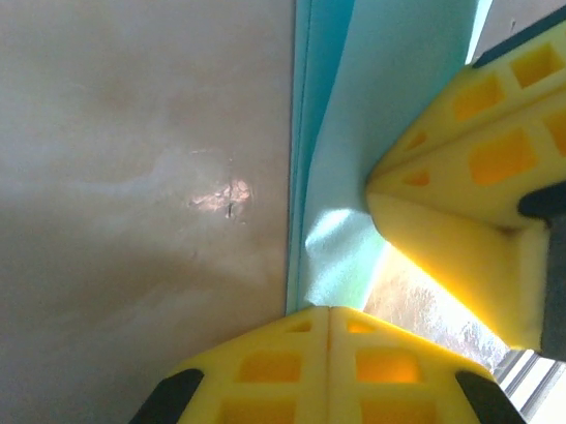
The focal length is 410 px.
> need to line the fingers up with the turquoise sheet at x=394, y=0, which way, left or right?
Right, as far as I can tell.
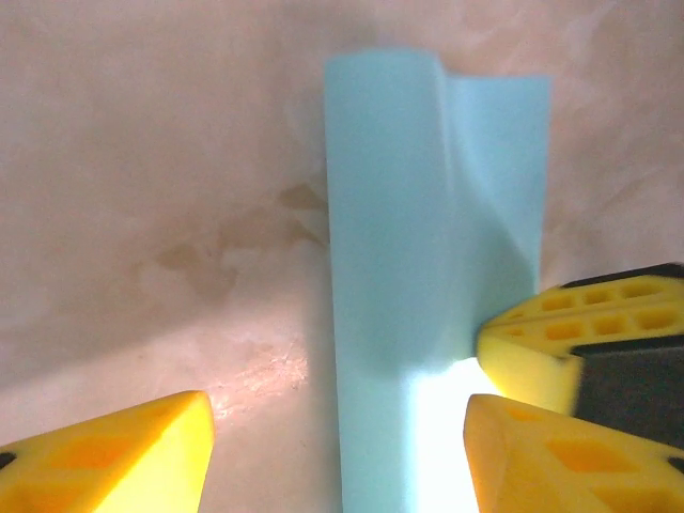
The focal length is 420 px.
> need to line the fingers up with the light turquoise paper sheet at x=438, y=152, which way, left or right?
Right, as far as I can tell.
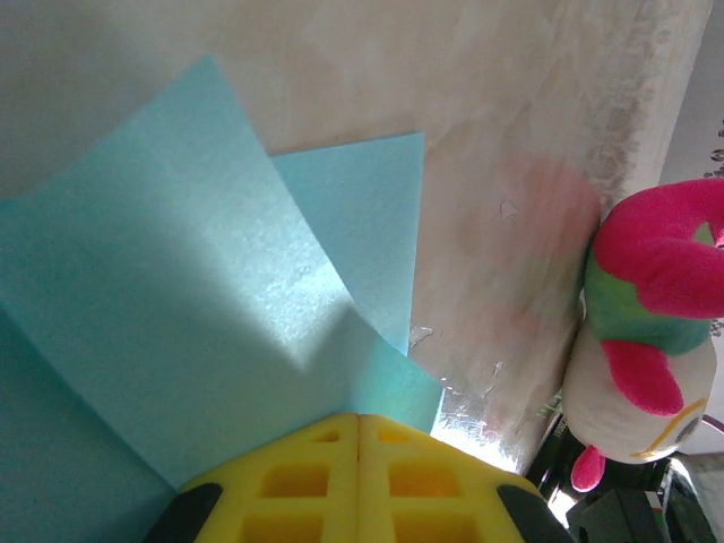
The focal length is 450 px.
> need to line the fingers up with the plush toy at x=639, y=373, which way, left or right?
Right, as far as I can tell.
